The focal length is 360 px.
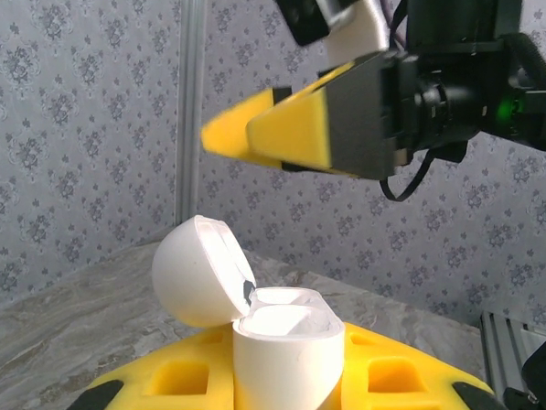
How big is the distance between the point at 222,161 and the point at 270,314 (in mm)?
798

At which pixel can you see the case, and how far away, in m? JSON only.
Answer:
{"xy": [285, 356], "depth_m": 0.058}

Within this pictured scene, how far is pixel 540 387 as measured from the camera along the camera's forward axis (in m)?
0.353

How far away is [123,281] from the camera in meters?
0.655

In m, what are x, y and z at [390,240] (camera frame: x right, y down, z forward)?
(0.239, 0.072, 0.729)

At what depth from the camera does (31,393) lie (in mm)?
423

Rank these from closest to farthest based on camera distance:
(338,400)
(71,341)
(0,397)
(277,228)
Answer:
1. (338,400)
2. (0,397)
3. (71,341)
4. (277,228)

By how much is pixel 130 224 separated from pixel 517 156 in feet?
2.517

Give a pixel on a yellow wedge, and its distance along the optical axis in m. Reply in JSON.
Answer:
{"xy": [262, 132], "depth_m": 0.149}

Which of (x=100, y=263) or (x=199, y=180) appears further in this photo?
(x=199, y=180)

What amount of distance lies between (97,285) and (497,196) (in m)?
0.729

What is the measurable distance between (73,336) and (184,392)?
1.785 feet

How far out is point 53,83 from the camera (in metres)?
0.573

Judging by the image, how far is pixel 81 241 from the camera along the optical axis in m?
0.693

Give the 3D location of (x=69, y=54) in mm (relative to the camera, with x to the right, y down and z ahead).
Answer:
(-332, -246, 586)

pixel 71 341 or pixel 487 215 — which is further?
pixel 487 215

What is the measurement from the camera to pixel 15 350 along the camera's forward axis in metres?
0.477

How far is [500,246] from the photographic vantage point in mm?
647

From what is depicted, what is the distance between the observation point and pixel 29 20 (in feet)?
1.715
